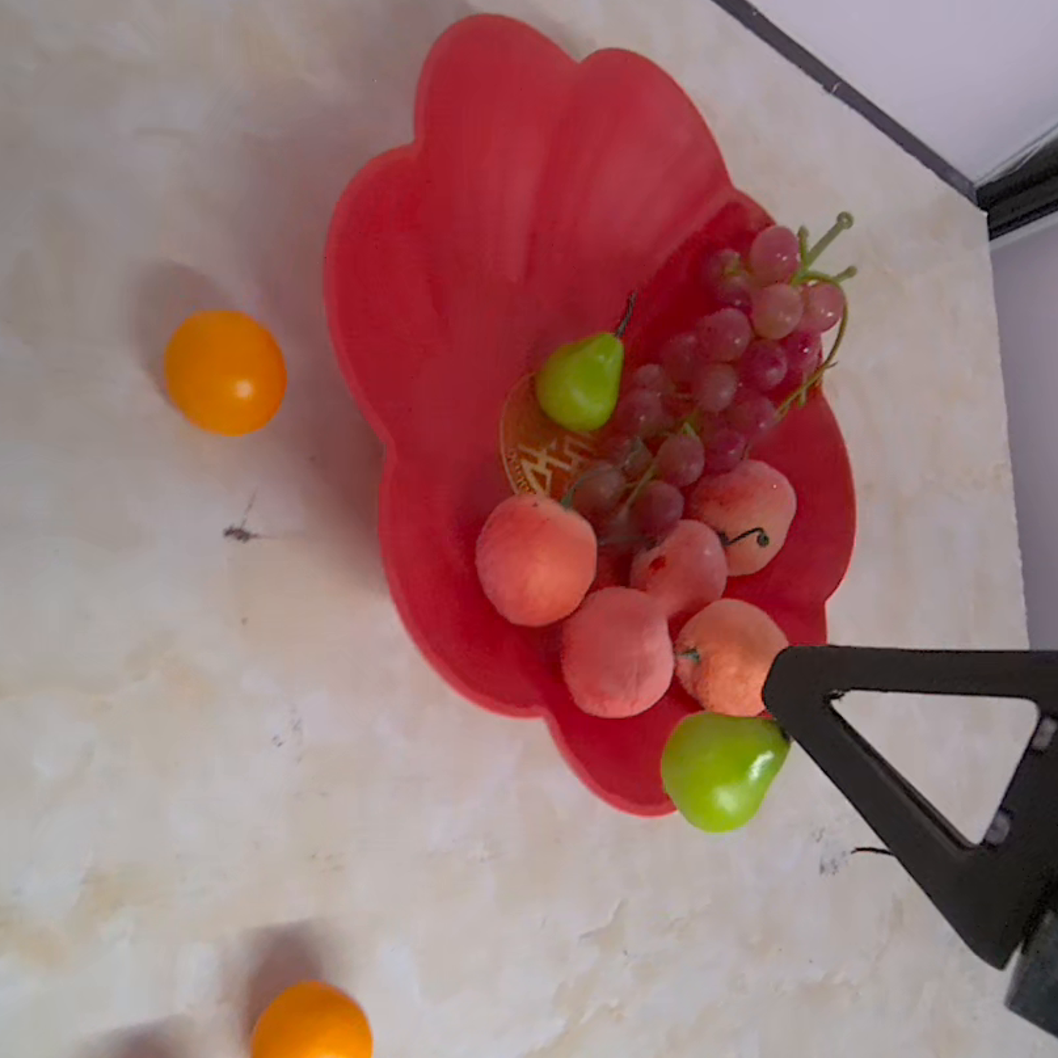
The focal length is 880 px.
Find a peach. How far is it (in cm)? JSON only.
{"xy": [535, 538], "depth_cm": 28.4}
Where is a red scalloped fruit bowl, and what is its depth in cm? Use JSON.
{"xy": [552, 199], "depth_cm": 33.5}
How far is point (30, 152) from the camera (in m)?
0.24
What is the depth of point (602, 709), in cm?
29.6
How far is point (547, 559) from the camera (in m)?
0.28
